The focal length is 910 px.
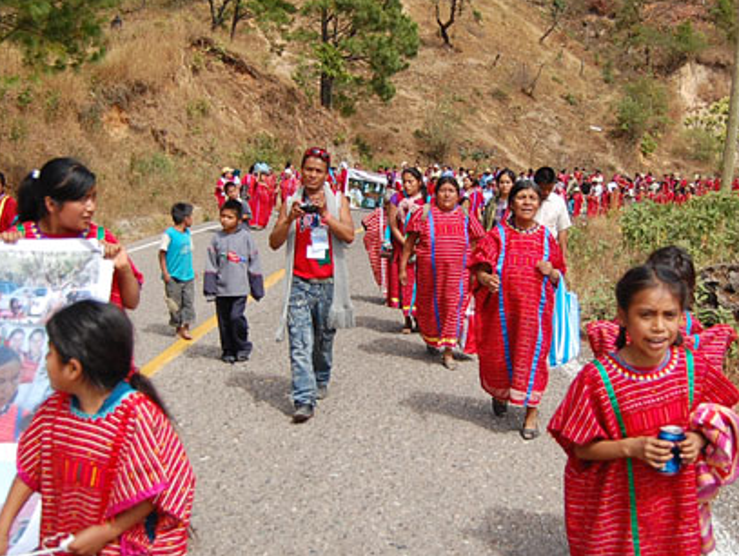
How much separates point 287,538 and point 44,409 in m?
1.85

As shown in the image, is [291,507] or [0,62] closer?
[291,507]

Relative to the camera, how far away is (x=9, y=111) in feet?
83.1

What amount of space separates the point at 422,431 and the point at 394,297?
4846 millimetres

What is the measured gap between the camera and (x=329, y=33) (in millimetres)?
42954

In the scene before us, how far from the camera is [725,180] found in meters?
15.2

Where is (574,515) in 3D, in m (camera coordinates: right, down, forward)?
(0.72, 0.83, 3.17)

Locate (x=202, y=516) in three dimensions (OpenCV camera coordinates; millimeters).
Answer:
(-812, 1166, 4514)

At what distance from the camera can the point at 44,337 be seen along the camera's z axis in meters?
3.67

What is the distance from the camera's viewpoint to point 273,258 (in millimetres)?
15025

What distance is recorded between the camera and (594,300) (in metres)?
9.62

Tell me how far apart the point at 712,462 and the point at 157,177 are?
23589 mm

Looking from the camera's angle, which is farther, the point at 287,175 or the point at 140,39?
the point at 140,39

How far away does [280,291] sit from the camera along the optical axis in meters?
11.9

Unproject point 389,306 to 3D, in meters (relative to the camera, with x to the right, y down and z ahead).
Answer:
(0.24, 0.34, 10.87)

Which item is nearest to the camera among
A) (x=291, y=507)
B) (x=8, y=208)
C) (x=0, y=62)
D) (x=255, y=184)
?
(x=291, y=507)

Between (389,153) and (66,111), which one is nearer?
(66,111)

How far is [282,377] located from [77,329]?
4903 millimetres

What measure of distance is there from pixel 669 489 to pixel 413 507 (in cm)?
195

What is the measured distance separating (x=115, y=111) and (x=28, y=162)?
611 cm

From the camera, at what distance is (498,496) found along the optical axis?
4.87 meters

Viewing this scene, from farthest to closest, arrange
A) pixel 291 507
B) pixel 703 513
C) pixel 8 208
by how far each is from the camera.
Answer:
pixel 8 208 > pixel 291 507 > pixel 703 513

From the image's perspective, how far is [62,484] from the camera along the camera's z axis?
2651 millimetres
